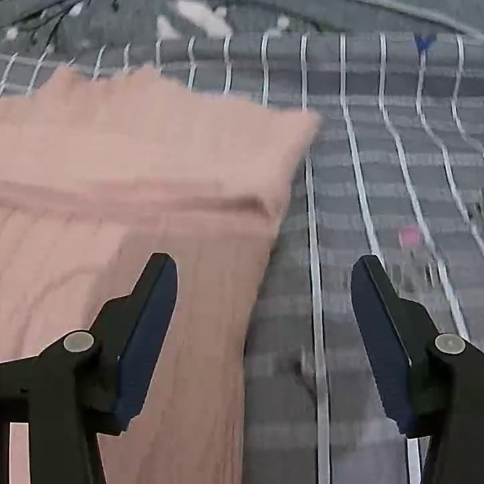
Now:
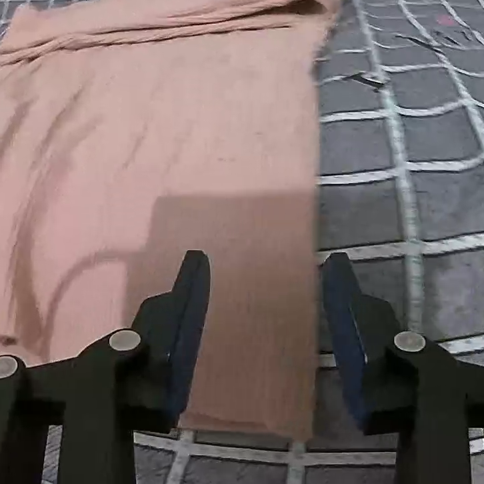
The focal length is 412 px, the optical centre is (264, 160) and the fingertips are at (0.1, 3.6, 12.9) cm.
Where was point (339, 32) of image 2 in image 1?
[282, 249]
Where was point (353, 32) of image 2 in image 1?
[298, 253]
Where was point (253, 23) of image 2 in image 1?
[182, 219]
